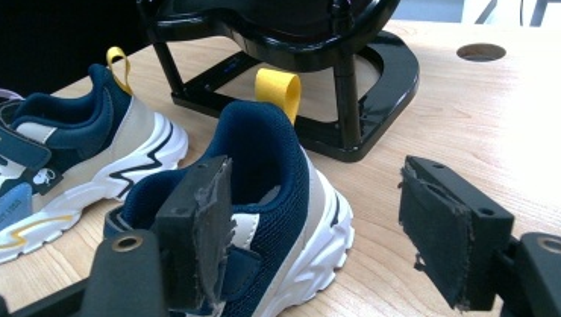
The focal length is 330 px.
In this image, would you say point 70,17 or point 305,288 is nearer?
point 305,288

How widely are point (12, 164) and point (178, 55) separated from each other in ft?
1.164

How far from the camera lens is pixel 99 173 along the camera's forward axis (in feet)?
0.896

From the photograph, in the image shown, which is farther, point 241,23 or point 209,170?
point 241,23

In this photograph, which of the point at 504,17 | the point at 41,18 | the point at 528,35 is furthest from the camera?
the point at 504,17

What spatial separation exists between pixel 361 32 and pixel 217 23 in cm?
13.9

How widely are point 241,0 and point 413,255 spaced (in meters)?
0.246

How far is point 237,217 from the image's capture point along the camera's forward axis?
13.3 cm

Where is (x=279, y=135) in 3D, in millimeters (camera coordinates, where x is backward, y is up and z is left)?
(-160, 11, 0)

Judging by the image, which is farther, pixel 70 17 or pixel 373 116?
pixel 70 17

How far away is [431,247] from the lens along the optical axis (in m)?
0.085

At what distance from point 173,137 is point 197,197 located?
0.241 meters

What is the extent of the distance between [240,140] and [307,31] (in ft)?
0.327

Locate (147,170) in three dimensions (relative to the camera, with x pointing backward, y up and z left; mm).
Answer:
(-288, -11, 115)

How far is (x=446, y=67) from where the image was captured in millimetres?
361

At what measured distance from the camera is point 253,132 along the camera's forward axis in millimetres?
172

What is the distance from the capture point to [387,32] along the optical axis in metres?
0.423

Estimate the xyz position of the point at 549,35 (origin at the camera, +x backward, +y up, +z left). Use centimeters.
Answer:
(-37.1, 14.1, -30.9)

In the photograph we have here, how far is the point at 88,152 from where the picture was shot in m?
0.259

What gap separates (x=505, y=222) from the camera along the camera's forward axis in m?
0.067

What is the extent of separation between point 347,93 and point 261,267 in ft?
0.492

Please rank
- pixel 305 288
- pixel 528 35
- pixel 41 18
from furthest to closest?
pixel 41 18
pixel 528 35
pixel 305 288

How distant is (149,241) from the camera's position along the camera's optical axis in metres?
0.067
